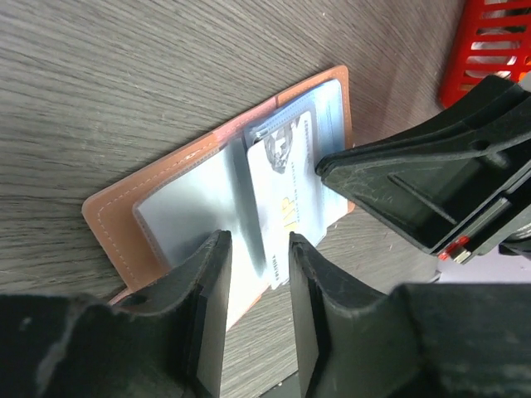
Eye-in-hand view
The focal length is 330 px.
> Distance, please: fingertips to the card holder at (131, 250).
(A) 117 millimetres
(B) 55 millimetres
(B)
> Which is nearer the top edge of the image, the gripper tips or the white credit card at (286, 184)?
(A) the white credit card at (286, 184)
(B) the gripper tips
(A)
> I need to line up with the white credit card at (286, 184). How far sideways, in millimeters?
Right by 14 millimetres
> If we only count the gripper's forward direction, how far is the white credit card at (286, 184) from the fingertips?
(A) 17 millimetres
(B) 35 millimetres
(B)
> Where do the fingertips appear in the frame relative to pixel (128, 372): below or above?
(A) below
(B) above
(B)
